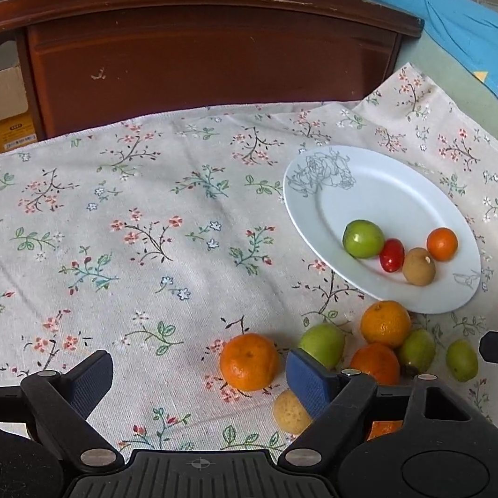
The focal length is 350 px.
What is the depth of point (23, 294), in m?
0.218
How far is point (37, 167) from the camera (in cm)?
29.4
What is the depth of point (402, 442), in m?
0.059
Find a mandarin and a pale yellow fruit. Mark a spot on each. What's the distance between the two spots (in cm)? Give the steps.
Mandarin: at (249, 361), depth ≈ 17.9 cm
Pale yellow fruit: at (288, 412), depth ≈ 16.3 cm
Offset across the image ≈ 3.0 cm
Depth offset = 17.9 - 16.3 = 1.6 cm
Distance = sqrt(offset across the image^2 + depth offset^2) = sqrt(3.0^2 + 1.6^2) = 3.4 cm
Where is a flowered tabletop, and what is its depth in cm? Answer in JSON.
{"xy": [107, 248], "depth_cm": 24.7}
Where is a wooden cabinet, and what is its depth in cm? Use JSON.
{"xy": [211, 55], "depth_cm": 30.5}
